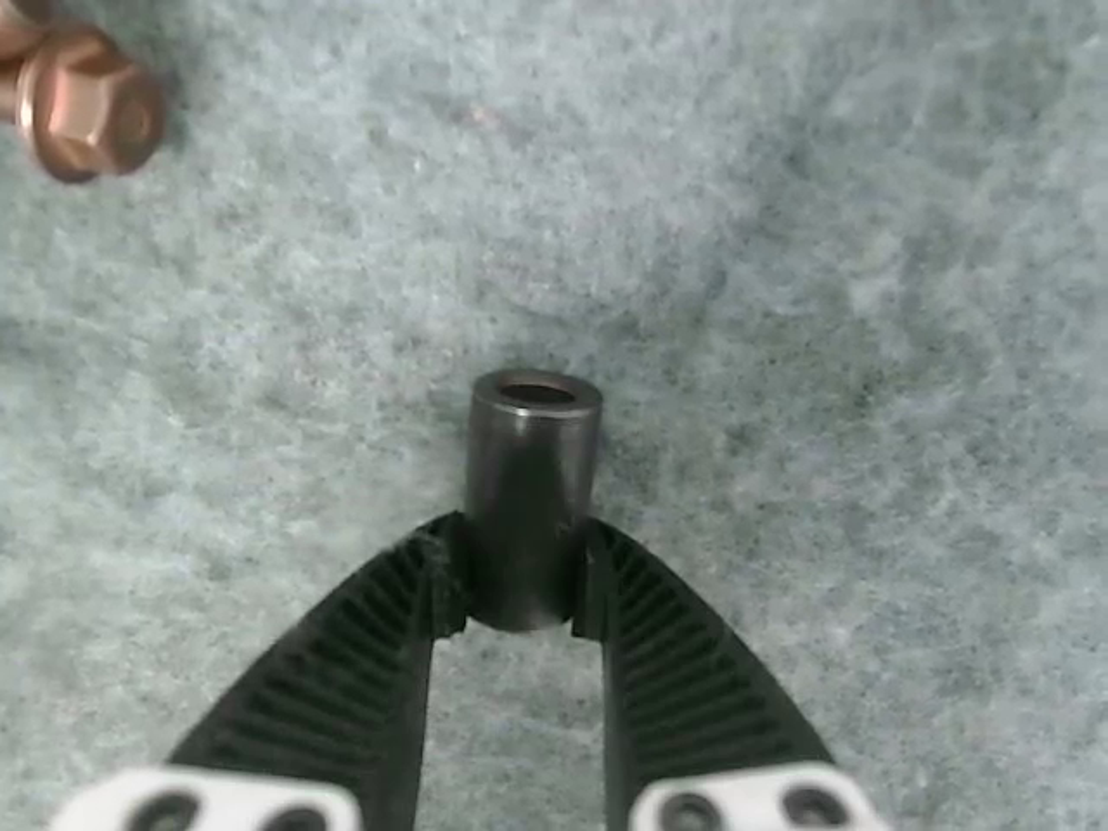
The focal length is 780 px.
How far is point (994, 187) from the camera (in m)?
0.118
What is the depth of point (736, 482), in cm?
12.7
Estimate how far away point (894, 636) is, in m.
0.133
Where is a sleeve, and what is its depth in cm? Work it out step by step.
Pixel: (534, 470)
Edges: (521, 631), (537, 369)
Span in pixels = √((537 - 521)² + (631 - 369)²) = 262 px
Actual span ≈ 3.9 cm
Depth = focal length × actual span / span in pixels = 780 × 3.9 / 262 = 11.6 cm
